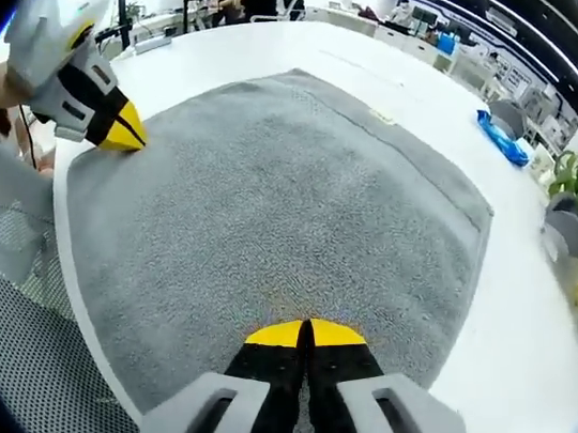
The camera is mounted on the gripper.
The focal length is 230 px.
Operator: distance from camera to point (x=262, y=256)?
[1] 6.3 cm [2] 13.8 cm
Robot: 2
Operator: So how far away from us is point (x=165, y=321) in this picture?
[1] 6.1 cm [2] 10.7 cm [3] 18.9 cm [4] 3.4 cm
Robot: 2
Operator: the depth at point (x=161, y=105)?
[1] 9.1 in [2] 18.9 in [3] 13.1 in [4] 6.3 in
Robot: 1
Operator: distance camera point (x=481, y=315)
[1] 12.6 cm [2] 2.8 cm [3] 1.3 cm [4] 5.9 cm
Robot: 1
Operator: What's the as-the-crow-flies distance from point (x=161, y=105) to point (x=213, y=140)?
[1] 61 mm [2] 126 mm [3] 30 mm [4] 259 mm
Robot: 2
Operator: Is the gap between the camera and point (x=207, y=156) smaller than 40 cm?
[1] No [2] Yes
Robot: 2
